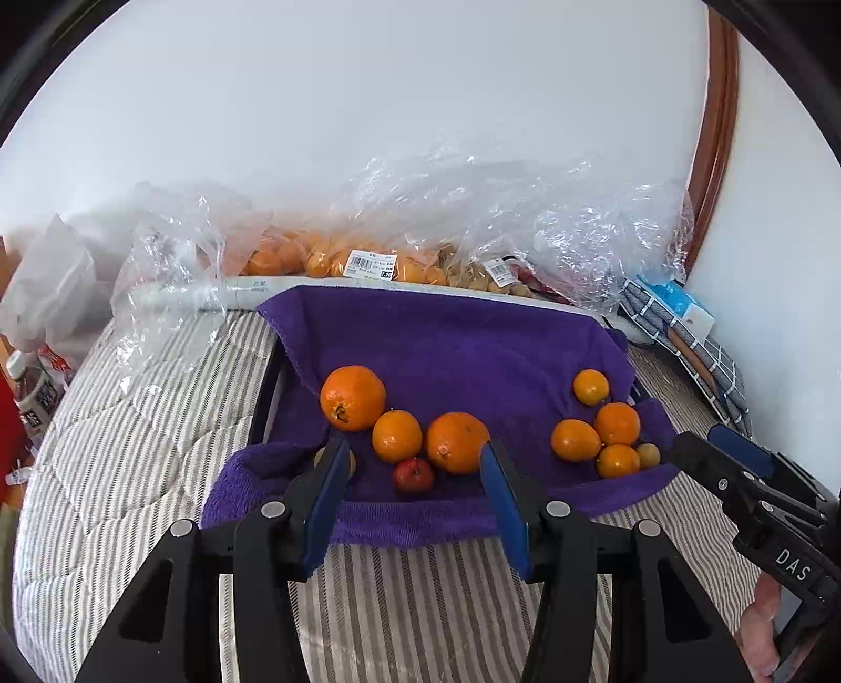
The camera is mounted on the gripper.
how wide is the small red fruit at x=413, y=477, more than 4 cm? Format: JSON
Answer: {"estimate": false}
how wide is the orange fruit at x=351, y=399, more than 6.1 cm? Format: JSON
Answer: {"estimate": false}
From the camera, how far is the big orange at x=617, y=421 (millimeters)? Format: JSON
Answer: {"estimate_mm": 215}
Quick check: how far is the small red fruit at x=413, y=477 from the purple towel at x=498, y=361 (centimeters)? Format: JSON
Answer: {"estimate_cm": 15.3}
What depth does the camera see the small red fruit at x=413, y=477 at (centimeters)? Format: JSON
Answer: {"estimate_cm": 17.7}
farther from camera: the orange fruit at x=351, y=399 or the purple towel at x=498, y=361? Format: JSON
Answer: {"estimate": "purple towel"}
